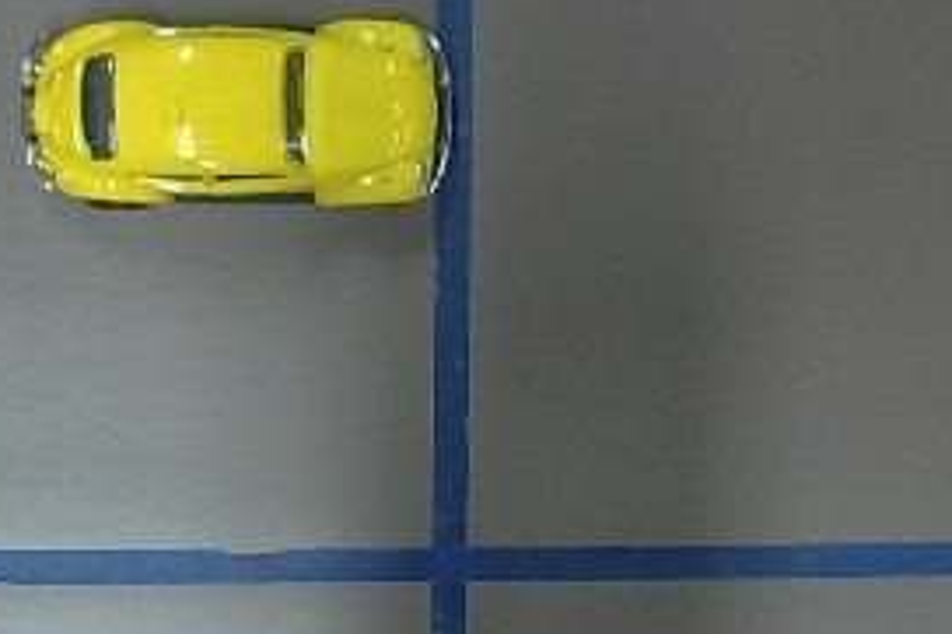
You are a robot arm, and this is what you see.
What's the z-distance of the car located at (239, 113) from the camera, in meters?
0.414 meters

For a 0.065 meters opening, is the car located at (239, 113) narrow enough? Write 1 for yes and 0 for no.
1

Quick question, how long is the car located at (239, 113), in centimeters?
11.5 centimeters

